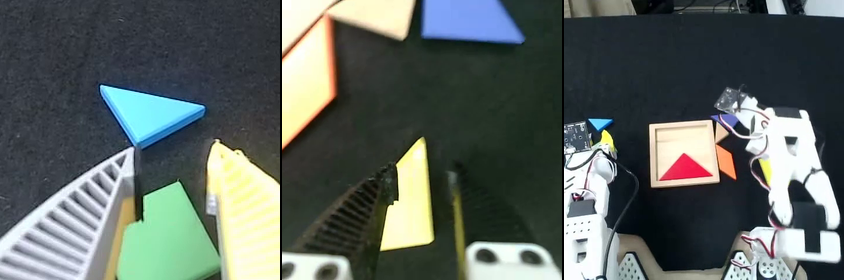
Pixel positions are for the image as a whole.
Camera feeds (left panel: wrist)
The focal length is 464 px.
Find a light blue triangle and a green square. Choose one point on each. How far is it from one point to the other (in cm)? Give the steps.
Light blue triangle: pixel (152, 114), depth ~ 17.1 cm
Green square: pixel (167, 253), depth ~ 14.2 cm
Difference across the image ~ 4.1 cm
Depth difference = 17.1 - 14.2 = 2.9 cm
Total distance = sqrt(difference across the image**2 + depth difference**2) = sqrt(4.1**2 + 2.9**2) = 5.0 cm
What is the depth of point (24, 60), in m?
0.193
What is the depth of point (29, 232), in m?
0.097
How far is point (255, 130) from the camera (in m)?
0.178
